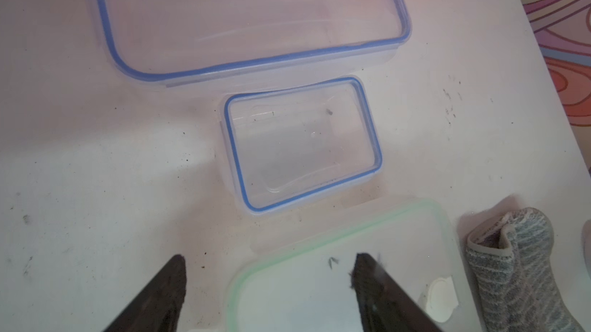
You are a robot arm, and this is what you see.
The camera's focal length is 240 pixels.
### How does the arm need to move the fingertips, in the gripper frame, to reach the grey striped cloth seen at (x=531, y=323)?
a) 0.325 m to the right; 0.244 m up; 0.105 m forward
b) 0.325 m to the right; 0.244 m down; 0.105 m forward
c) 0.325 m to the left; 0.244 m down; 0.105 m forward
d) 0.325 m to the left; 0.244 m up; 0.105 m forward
b) 0.325 m to the right; 0.244 m down; 0.105 m forward

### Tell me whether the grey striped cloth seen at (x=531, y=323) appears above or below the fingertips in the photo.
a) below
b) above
a) below

